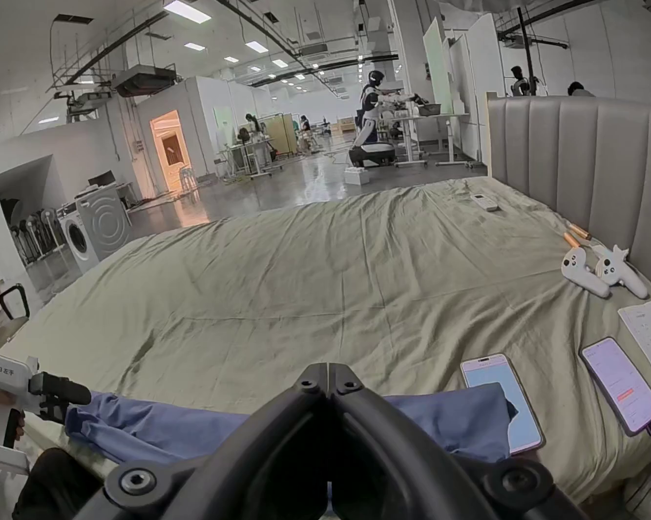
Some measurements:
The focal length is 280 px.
Find the depth of the surface at column 482, row 358. 0.34 m
Along the viewing direction, how far away is the surface at column 473, row 386? 0.30 m
What's the camera's distance to the surface at column 220, row 199? 4.42 m
Could you check which is nearer to the camera, the surface at column 549, row 212 or the surface at column 246, row 63? the surface at column 549, row 212
How far is the surface at column 259, row 161 from me, looking through this camera? 5.77 m
Depth estimate for the surface at column 240, row 38, please. 5.72 m
What is the direct line distance between the surface at column 549, row 212 and the surface at column 246, row 63? 8.19 m
